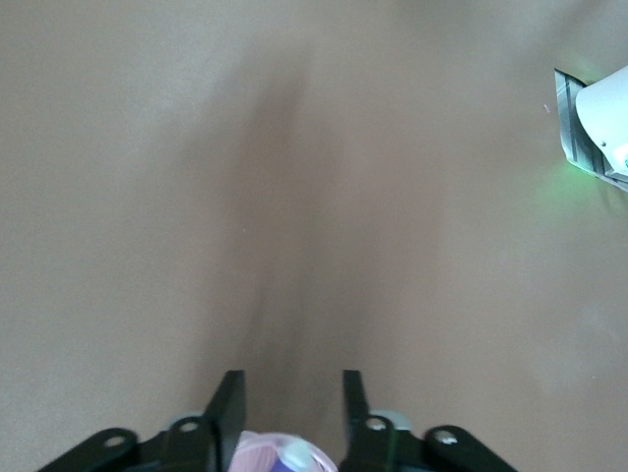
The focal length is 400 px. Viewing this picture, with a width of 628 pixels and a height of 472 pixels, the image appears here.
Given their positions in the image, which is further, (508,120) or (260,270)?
(508,120)

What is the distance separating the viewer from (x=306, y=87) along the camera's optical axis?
18.03 inches

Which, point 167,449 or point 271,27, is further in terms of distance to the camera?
point 271,27

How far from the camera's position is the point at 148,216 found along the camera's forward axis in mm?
339

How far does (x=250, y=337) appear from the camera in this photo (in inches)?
13.19

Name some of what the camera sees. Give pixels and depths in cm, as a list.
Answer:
- purple pen (296, 464): 20.0 cm

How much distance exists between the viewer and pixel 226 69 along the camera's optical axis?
1.402ft

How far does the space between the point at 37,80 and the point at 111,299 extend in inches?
8.15

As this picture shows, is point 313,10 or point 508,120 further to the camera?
point 508,120

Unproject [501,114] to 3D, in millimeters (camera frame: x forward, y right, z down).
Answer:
(564, 269, -174)

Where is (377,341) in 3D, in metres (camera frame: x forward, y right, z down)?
(0.374, 0.061, 0.101)

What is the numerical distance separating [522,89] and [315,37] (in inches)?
13.42

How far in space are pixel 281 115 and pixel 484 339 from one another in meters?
0.33

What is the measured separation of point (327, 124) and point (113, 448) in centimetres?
39.7

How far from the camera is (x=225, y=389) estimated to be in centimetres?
14.3

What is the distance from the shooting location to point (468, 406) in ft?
1.26

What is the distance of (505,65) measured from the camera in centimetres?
61.0

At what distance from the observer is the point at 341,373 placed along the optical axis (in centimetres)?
35.0
